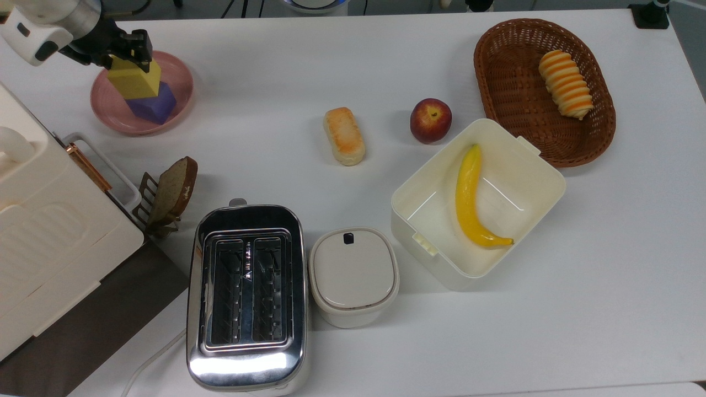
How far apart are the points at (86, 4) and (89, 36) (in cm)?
5.3
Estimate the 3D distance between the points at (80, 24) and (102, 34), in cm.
5.1
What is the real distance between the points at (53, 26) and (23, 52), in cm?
5.5
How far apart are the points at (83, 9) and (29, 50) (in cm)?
8.8
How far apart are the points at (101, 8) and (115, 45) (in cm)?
6.9
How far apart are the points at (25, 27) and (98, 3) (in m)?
0.094
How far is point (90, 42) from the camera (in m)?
0.692
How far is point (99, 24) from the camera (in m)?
0.681
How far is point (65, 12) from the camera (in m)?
0.615
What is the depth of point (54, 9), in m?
0.605
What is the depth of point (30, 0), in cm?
57.2
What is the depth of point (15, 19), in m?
0.636
